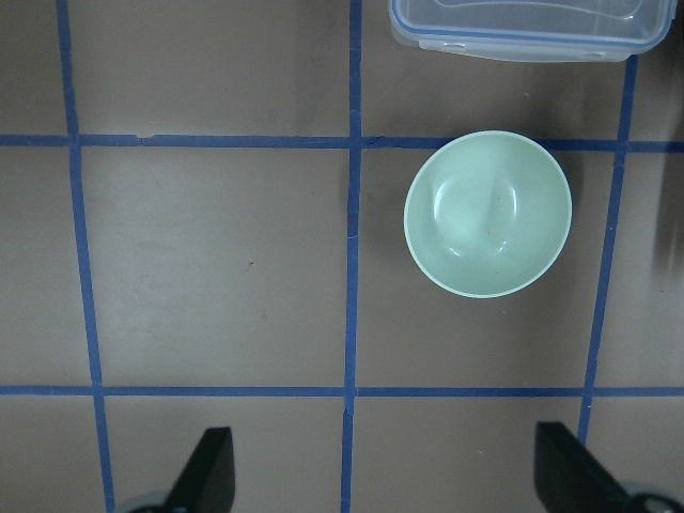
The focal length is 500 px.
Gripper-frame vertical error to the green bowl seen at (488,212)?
Up: 2.6 in
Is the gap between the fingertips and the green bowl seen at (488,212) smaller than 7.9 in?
No
